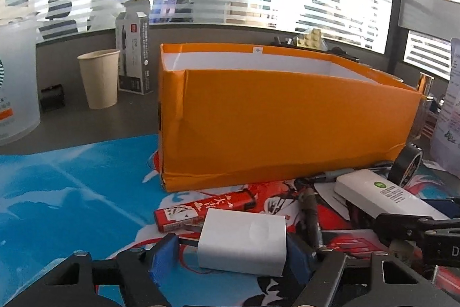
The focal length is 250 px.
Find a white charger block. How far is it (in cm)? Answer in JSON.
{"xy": [236, 241], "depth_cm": 13.8}
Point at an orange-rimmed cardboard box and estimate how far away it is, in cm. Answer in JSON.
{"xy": [246, 114], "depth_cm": 18.7}
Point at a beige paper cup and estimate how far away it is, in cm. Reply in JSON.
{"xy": [97, 65], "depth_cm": 32.6}
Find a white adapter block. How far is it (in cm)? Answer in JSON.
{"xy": [368, 190], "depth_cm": 19.8}
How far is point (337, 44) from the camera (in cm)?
54.0
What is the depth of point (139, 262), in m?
0.087
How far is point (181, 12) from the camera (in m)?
0.424
